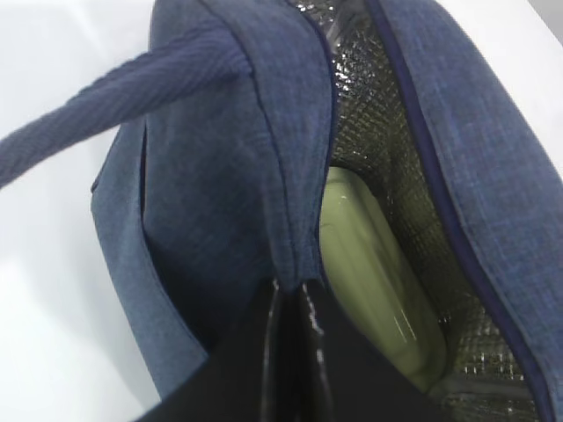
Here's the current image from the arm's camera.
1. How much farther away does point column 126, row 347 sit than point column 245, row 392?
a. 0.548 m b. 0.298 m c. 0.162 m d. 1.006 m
c. 0.162 m
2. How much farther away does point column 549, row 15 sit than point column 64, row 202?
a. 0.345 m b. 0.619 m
a. 0.345 m
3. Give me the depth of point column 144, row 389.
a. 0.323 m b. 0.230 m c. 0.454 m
b. 0.230 m
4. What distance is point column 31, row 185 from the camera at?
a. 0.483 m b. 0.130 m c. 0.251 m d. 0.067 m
c. 0.251 m
